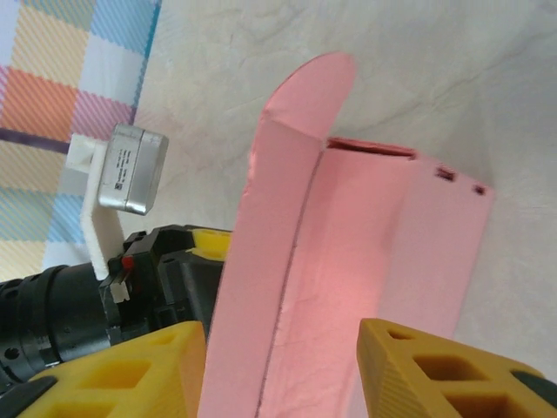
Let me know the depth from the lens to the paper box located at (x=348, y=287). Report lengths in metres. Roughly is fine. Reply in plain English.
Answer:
The paper box located at (x=348, y=287) lies at roughly 0.13 m from the camera.
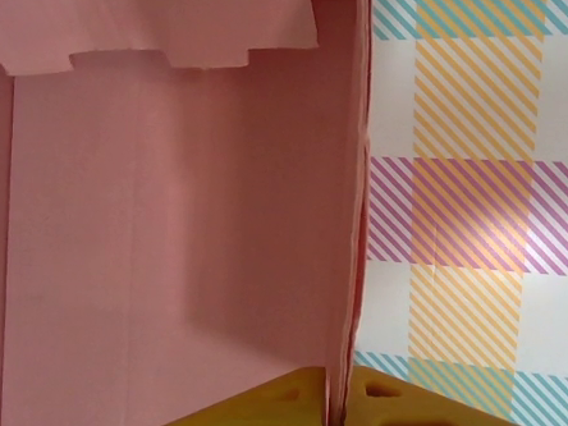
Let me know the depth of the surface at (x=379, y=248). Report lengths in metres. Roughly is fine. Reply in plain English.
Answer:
The surface at (x=379, y=248) lies at roughly 0.40 m from the camera.
